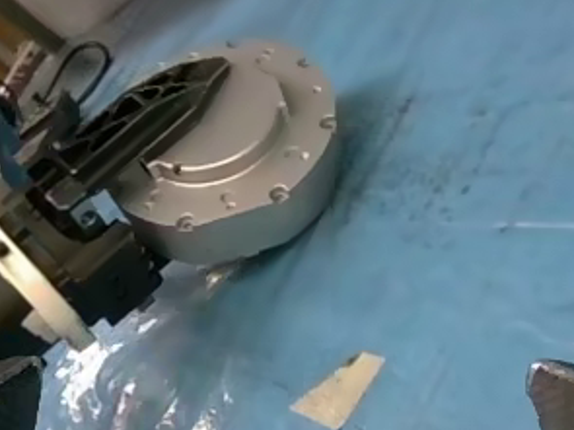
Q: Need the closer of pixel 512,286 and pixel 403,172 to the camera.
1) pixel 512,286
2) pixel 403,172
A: 1
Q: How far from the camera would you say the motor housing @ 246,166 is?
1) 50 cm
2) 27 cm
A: 2
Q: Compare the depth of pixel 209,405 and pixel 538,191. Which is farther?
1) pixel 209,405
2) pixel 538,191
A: 1
